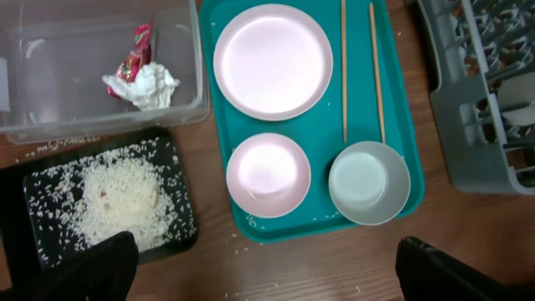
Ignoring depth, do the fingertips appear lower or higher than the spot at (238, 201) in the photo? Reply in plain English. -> In the photo, the fingertips appear lower than the spot at (238, 201).
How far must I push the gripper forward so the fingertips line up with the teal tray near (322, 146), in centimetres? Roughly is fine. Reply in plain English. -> 33 cm ahead.
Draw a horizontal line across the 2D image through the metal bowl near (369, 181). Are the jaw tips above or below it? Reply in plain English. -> In the 2D image, the jaw tips are below the metal bowl near (369, 181).
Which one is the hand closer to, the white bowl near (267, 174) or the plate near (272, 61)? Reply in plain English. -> It would be the white bowl.
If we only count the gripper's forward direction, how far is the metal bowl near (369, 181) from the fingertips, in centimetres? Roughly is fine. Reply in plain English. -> 30 cm in the pointing direction.
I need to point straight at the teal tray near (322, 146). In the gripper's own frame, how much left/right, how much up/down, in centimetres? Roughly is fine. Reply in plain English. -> Aligning the claw with the teal tray near (322, 146) in the gripper's own frame takes 9 cm right and 11 cm down.
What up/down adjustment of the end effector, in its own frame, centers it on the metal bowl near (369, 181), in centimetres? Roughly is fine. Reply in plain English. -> The gripper's vertical error to the metal bowl near (369, 181), expressed in its own frame, is 16 cm down.
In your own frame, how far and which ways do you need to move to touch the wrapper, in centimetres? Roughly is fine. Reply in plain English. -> Estimate: 19 cm left, 1 cm up and 33 cm forward.
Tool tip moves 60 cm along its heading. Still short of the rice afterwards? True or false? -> False
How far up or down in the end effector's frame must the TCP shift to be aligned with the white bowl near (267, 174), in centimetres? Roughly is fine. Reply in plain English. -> For the arm to point straight at the white bowl near (267, 174), its up/down shift in gripper coordinates is 14 cm down.
